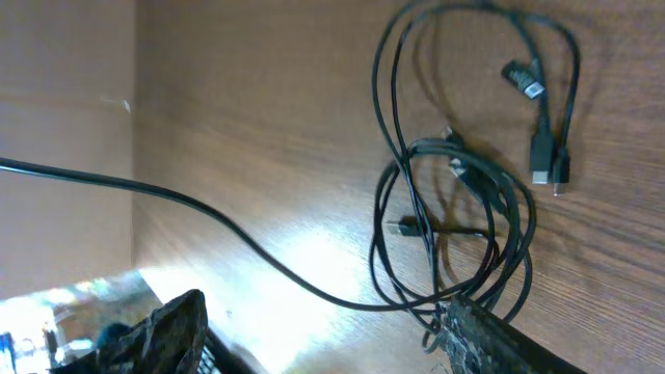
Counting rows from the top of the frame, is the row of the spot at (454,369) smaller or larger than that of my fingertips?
larger
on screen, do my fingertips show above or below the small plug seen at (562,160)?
below
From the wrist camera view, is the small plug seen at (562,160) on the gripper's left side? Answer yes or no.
no
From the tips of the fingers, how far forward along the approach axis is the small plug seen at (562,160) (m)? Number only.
0.12
